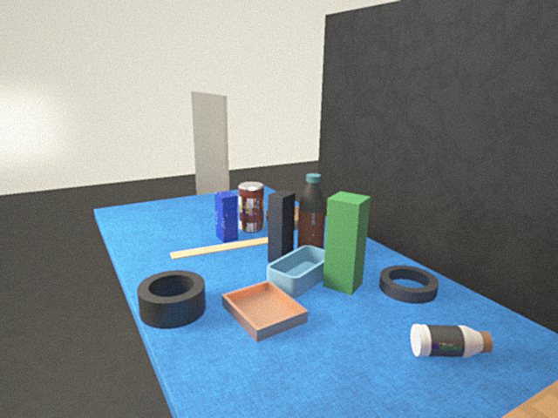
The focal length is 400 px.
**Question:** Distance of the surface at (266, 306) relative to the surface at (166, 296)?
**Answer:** 184 millimeters

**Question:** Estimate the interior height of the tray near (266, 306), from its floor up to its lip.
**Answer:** 16 millimeters

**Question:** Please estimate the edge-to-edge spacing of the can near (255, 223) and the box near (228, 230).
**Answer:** 31 millimeters

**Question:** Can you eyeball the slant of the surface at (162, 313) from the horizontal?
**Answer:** 90°

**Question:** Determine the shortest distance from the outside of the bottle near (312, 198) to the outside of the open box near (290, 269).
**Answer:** 7 millimeters

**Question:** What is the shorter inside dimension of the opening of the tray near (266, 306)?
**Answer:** 87 millimeters

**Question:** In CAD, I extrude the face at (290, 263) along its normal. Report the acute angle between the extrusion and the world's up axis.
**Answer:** 89°

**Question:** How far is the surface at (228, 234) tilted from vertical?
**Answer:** 0°

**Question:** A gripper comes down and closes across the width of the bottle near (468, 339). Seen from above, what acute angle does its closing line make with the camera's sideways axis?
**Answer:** 89°

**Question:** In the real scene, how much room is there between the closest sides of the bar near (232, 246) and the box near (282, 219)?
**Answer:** 68 millimeters

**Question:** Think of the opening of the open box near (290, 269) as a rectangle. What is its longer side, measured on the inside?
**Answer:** 131 millimeters

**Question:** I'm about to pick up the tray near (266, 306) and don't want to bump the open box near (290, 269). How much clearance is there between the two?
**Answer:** 5 millimeters

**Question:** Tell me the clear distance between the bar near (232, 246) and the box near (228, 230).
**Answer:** 14 millimeters

